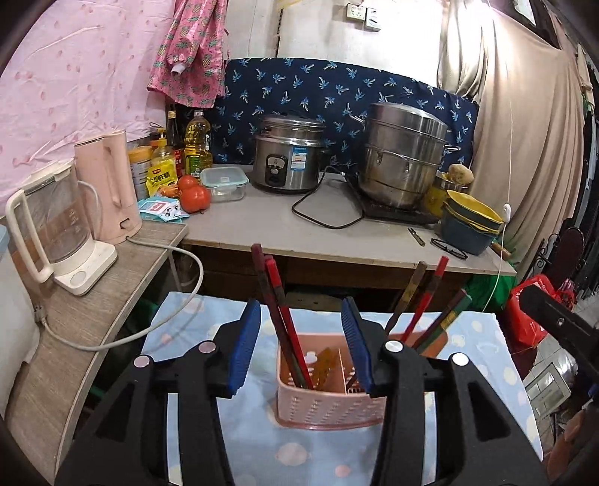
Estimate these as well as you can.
Q: How far does the point at (349, 283) lie from the point of view of this shot? Reply in plain English.
A: 71.3 cm, roughly.
Q: How far does the point at (295, 291) lie from the point of view of this shot? Reply in plain English.
A: 101.9 cm, roughly.
Q: How far does the point at (323, 74) lie from the point of view of this shot? Reply in plain English.
A: 76.3 cm, roughly.
Q: How far does the point at (169, 348) lie from the point of view of this shot? Reply in plain English.
A: 29.9 cm, roughly.
Q: How far does the point at (367, 282) lie from the point of view of this shot? Reply in plain English.
A: 71.1 cm, roughly.
Q: How far does the point at (481, 240) lie from the point of view of this shot? Reply in plain English.
A: 56.3 cm, roughly.
